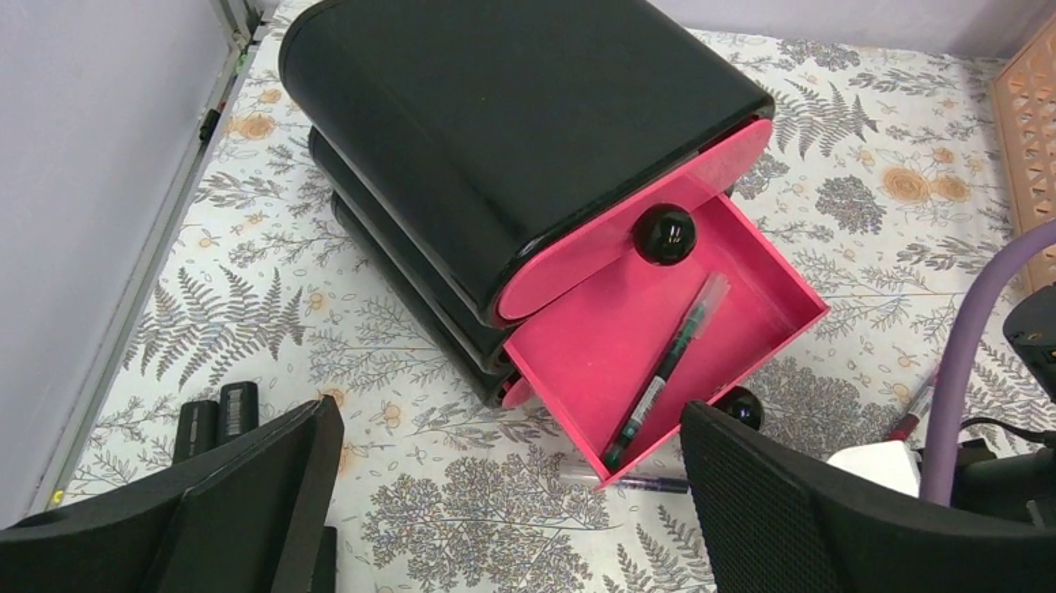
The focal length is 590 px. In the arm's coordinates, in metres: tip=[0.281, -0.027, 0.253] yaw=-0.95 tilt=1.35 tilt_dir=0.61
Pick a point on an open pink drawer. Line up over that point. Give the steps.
Open pink drawer: pixel (589, 354)
Going straight down, the gripper lands at: (496, 543)
Gap right in the picture ≈ 0.053 m
Gap up in the picture ≈ 0.096 m
Picture right, in the arm's axes = (cos(yaw), sin(yaw)) = (cos(-0.95), sin(-0.95)) = (0.582, -0.813)
Picture up, in the arm's axes = (-sin(yaw), cos(yaw)) = (0.813, 0.582)
Move = gap right × picture right + gap up × picture up = 0.053 × (0.582, -0.813) + 0.096 × (0.813, 0.582) = (0.109, 0.013) m
New position = tip + move = (0.281, -0.027) + (0.109, 0.013) = (0.390, -0.014) m
Distance to move = √(0.109² + 0.013²) = 0.110 m
Lined up to begin with (within 0.02 m)? 0.110 ≥ 0.02, so no
